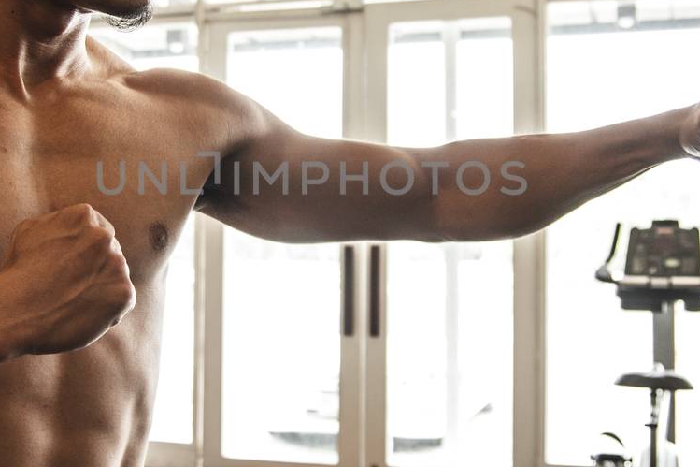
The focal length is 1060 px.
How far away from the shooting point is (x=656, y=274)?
14.4 ft

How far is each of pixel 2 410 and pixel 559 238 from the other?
4.72 metres

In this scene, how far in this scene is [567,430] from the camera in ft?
18.5

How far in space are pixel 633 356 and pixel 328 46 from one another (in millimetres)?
2364

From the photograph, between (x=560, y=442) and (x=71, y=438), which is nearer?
(x=71, y=438)

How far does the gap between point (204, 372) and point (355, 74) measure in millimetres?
1905

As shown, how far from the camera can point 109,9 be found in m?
1.23

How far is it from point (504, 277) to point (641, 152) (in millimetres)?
4429

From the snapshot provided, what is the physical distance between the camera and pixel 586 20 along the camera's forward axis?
18.5 feet

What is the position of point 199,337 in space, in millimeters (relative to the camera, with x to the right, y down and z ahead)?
(-874, 598, 6147)

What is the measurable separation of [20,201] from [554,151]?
67 cm

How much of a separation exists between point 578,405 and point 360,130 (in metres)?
1.88

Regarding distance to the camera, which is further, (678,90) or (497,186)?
(678,90)

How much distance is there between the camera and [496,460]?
569cm

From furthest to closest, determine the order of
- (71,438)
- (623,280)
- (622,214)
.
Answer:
(622,214) → (623,280) → (71,438)

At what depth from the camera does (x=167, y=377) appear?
6.30 meters

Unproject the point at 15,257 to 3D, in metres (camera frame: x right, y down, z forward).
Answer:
(-0.31, 0.02, 0.98)

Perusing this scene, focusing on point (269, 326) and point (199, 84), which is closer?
point (199, 84)

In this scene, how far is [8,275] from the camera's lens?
3.14 feet

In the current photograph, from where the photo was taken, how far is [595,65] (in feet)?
18.5

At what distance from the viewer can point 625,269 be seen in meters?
4.46

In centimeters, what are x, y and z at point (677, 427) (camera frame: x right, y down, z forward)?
(161, 95, 534)

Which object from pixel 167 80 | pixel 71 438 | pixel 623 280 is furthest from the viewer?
pixel 623 280
